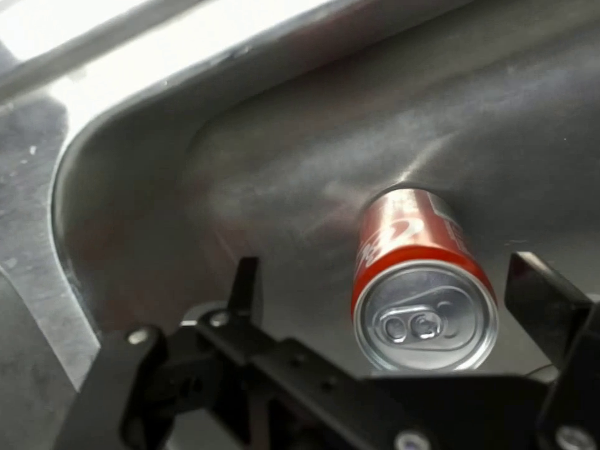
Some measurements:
1. In this image, is the spot at x=312, y=26 over 10 inches away from the camera? Yes or no?
no
2. Does the Coca-Cola can near x=422, y=285 or the spot at x=446, y=58 sit farther from the camera?
the spot at x=446, y=58
3. If I'm looking through this camera, how far away is the spot at x=4, y=307 in inches? No need to be exact.
roughly 13 inches
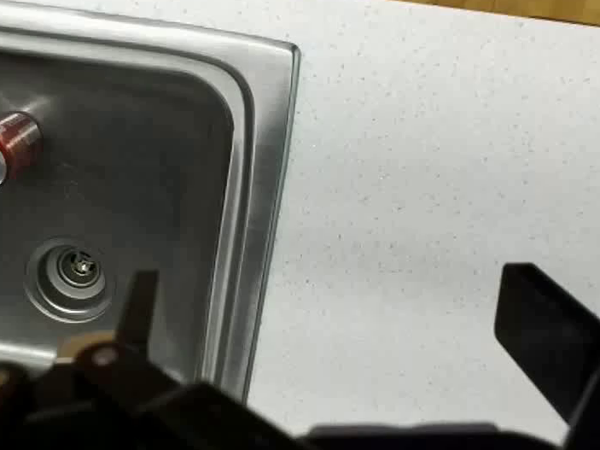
4. In this image, is the white countertop near x=472, y=175 over 52 inches away from the camera? Yes or no?
no
5. Does the spot at x=165, y=102 or the spot at x=494, y=131 sit farther from the camera?
the spot at x=165, y=102
6. If I'm looking through this camera, how far away is the spot at x=331, y=214 in inches? No need to be exact.
roughly 22 inches
